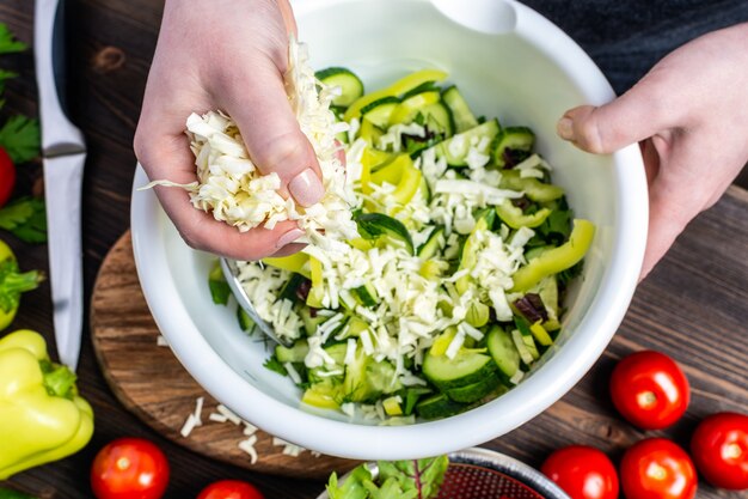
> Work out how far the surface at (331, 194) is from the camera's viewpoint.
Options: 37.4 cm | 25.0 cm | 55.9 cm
55.9 cm
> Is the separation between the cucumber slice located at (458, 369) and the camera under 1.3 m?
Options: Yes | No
Yes
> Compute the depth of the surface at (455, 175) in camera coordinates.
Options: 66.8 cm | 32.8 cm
66.8 cm
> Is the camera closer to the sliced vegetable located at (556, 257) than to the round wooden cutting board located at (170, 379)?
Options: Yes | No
Yes
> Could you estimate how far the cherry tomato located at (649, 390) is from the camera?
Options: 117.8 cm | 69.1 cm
69.1 cm
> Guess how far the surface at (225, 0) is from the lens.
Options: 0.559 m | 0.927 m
0.559 m
